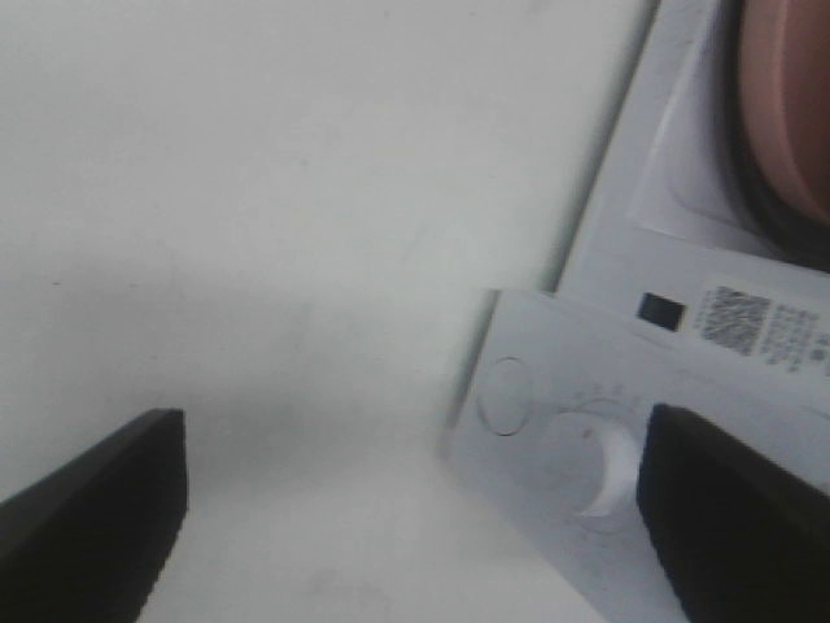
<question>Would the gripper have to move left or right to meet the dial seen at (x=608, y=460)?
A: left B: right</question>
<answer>B</answer>
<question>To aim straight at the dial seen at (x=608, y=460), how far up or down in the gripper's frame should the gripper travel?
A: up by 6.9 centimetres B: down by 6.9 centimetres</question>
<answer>B</answer>
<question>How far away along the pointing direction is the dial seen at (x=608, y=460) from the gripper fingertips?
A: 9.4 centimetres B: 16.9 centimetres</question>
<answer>A</answer>
